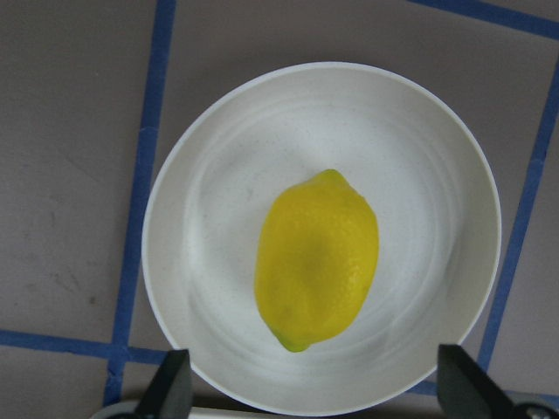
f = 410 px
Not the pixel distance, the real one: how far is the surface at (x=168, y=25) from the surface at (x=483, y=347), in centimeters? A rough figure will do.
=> Roughly 28 centimeters.
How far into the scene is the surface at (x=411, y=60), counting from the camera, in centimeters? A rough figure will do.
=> Roughly 23 centimeters.
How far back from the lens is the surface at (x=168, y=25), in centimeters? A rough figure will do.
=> Roughly 22 centimeters.
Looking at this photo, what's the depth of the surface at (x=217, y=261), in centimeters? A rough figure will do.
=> Roughly 24 centimeters.
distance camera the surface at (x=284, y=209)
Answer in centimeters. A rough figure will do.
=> Roughly 20 centimeters.
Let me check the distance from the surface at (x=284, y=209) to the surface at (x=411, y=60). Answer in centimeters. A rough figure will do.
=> Roughly 12 centimeters.
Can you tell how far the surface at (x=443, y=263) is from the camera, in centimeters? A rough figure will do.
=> Roughly 25 centimeters.
